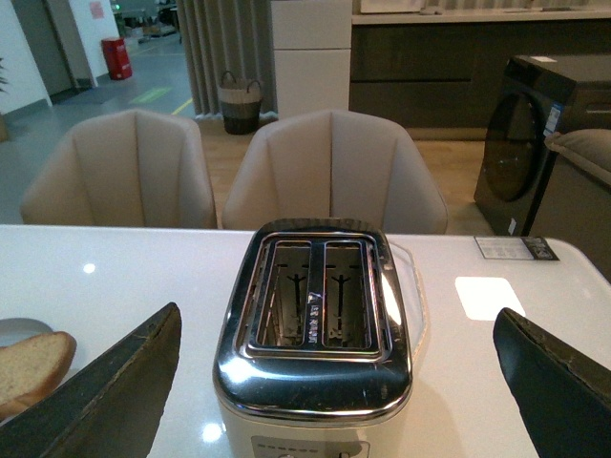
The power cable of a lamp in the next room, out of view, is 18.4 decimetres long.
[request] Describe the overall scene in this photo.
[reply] A shiny toaster with a cream base stands on a white table, with bread on a plate at the left edge and dark gripper fingers on both sides of the view. Beige chairs are behind the table. Further back are cabinets, a curtain, a basket and a dark front-loading appliance.
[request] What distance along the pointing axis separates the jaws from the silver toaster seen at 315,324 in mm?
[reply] Projected onto the approach axis, the distance from the fingertips to the silver toaster seen at 315,324 comes to 158 mm.
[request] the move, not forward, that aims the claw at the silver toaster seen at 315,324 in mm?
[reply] The alignment correction needed for the silver toaster seen at 315,324 in the end effector's frame is 0 mm left and 153 mm down.
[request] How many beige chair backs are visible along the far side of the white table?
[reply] Two
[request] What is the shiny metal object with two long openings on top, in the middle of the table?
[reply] It is a toaster.
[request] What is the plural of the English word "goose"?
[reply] Geese
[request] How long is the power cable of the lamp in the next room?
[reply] 18.4 decimetres
